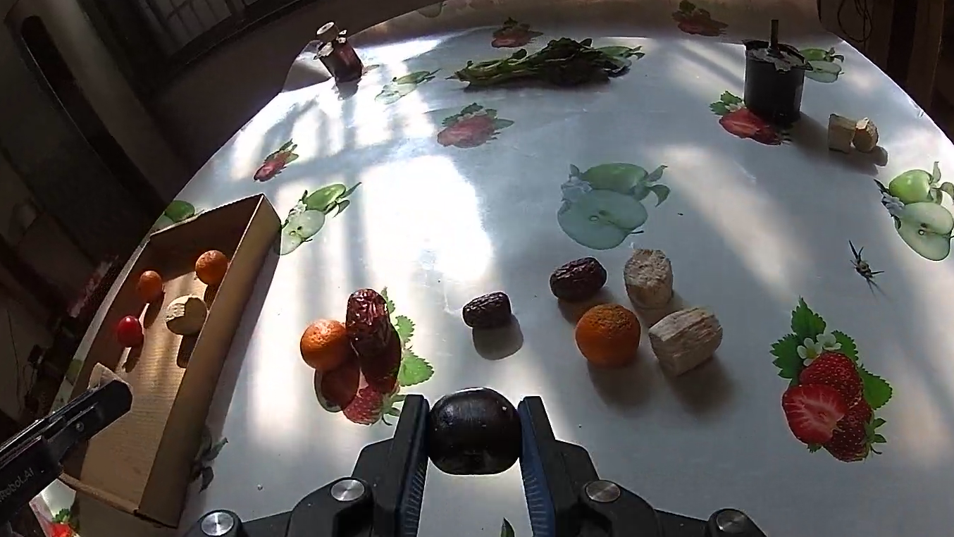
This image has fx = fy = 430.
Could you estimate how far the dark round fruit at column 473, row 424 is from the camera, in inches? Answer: approx. 4.2 in
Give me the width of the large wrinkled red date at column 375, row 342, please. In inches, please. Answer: approx. 1.1 in
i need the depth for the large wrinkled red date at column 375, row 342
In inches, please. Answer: approx. 9.7 in
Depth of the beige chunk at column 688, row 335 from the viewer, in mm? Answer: approx. 181 mm
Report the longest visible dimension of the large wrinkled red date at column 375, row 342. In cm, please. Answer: approx. 6.3 cm
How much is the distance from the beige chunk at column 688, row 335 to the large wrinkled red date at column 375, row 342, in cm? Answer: approx. 16.9 cm
